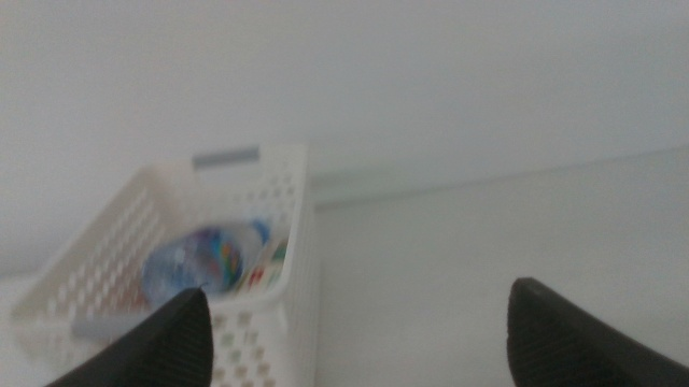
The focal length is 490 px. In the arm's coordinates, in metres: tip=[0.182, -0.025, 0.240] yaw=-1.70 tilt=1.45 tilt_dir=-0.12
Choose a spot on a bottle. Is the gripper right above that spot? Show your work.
Bottle: at (205, 261)
Where the gripper would land: below the picture
Offset right in the picture ≈ -0.145 m
Offset up in the picture ≈ 0.264 m
Picture right, in the arm's axes = (cos(yaw), sin(yaw)) = (cos(-1.70), sin(-1.70)) = (-0.129, -0.992)
Picture up, in the arm's axes = (-sin(yaw), cos(yaw)) = (0.992, -0.129)
Move = offset right × picture right + offset up × picture up = -0.145 × (-0.129, -0.992) + 0.264 × (0.992, -0.129) = (0.281, 0.110) m
Goal = tip + move = (0.182, -0.025) + (0.281, 0.110) = (0.463, 0.085) m
Distance to move = √(0.281² + 0.110²) = 0.302 m
Lined up (within 0.02 m)? 0.302 ≥ 0.02, so no
